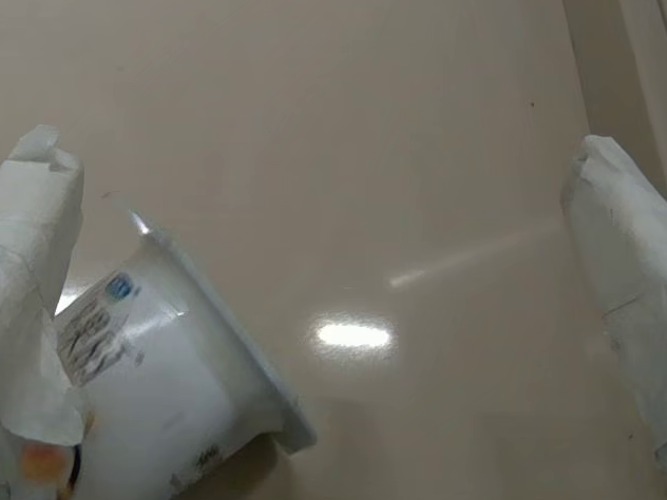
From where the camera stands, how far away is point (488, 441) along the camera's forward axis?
0.19m

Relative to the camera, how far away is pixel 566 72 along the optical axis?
0.25m

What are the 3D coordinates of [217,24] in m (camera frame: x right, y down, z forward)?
(-0.039, -0.075, 0.223)

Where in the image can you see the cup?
[158,376]

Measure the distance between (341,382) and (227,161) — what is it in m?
0.07

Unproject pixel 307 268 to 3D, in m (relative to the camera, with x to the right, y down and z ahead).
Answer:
(-0.008, 0.005, 0.195)

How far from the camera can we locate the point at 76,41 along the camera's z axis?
0.21 meters

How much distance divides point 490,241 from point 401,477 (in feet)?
0.25

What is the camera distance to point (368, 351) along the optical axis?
0.19 m

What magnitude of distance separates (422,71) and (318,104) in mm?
41

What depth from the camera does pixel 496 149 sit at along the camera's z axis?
0.748 ft

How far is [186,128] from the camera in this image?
0.20m

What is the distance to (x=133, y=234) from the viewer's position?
0.19m

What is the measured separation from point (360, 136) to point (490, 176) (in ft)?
0.14

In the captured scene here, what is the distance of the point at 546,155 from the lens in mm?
232
